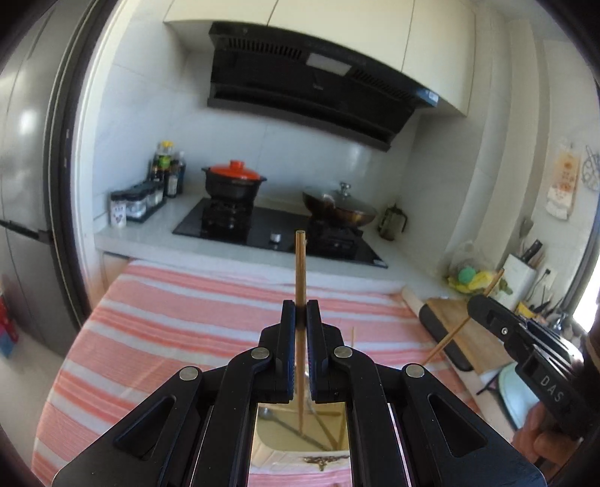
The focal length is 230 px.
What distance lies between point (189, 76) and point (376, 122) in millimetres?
912

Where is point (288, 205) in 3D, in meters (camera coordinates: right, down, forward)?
(-0.048, -0.212, 1.145)

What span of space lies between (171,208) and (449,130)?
1.272 meters

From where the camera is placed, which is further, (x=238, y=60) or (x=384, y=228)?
(x=384, y=228)

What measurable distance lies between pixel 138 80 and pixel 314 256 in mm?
861

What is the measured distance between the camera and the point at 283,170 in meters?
1.078

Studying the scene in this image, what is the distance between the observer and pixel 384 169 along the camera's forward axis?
3.743 ft

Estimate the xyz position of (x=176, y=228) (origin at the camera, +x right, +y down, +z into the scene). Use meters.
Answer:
(-0.381, -0.060, 0.656)

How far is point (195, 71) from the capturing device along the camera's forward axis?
0.781 m

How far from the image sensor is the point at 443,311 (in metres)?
0.579

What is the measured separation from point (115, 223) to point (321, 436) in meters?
0.753

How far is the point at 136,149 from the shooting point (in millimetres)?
647

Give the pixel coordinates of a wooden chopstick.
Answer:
(300,262)

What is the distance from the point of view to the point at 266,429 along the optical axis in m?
0.268

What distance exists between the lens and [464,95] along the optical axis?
2.119 ft

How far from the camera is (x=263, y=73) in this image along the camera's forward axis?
2.342 ft

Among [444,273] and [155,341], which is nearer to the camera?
[155,341]

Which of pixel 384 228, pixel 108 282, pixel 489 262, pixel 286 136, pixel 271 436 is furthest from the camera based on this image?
pixel 384 228
